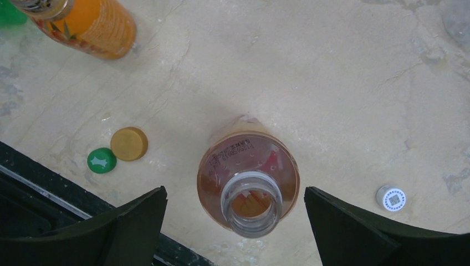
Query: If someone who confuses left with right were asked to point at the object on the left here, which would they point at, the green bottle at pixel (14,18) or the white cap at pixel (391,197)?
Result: the white cap
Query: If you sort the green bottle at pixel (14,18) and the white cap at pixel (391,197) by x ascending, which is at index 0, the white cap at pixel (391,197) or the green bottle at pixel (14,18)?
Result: the green bottle
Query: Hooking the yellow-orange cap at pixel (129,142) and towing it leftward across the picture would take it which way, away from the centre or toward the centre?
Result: away from the centre
